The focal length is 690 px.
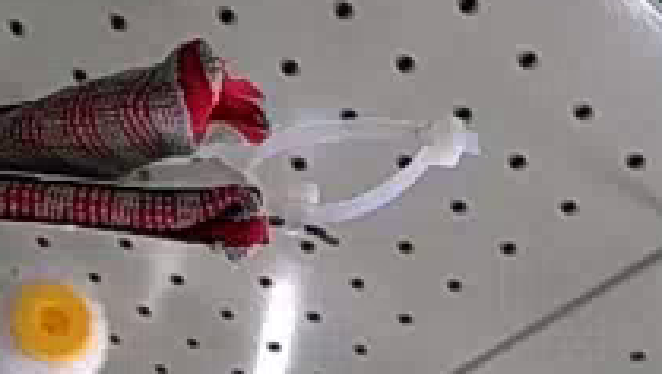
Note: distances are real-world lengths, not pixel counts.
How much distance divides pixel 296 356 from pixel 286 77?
147 millimetres

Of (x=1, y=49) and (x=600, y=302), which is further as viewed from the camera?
(x=600, y=302)

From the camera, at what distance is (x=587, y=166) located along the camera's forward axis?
261 millimetres

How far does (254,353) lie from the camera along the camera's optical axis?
0.334 m

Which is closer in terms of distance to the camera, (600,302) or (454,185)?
(454,185)

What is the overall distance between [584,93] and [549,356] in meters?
0.129

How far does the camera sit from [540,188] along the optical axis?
26.8 centimetres

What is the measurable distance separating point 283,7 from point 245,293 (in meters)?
0.136

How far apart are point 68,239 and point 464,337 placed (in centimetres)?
18.4

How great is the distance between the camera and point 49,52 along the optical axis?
0.252m

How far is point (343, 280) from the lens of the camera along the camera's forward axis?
0.303 m

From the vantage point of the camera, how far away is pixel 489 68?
0.243 meters

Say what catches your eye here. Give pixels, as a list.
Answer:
- folded gloves (137,115)

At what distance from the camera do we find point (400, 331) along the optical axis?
31.7cm

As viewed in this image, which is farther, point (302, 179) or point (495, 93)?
point (302, 179)

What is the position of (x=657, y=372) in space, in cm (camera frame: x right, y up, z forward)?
(14.2, -8.1, 31.5)

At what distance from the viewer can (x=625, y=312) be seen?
0.298 metres

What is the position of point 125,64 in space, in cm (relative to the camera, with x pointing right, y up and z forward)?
(-7.8, 4.6, 25.2)
